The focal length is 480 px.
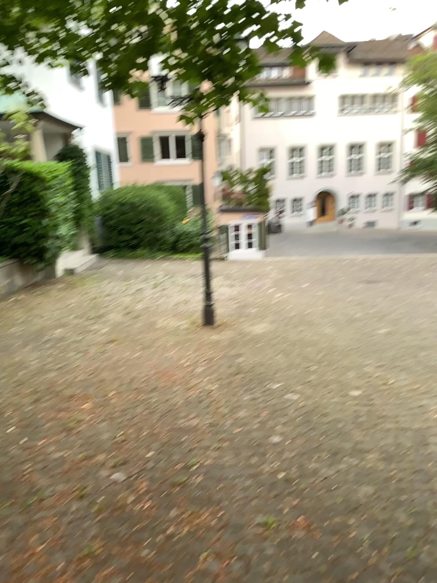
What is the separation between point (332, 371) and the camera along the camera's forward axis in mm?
4648

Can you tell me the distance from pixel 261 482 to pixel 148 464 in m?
0.72

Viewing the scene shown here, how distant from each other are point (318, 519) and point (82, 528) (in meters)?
1.17

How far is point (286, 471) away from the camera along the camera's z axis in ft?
9.42

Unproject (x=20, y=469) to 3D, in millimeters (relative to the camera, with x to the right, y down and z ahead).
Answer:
(-1222, 1102, 2980)

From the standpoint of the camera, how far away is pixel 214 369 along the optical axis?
4.81 metres

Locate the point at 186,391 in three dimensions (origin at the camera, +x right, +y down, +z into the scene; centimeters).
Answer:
(-28, 88, 421)

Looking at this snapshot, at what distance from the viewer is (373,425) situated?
11.3 feet

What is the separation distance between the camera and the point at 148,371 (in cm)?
478

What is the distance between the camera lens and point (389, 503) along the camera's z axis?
8.28 feet

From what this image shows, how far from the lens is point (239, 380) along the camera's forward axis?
447cm

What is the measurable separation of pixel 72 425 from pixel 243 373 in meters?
1.72

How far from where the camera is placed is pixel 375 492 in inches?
104

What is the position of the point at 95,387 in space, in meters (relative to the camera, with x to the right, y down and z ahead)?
(-1.11, 0.88, 4.36)

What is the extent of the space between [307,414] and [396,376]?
125 centimetres

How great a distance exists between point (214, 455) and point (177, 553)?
0.92 meters

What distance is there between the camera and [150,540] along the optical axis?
7.52 ft
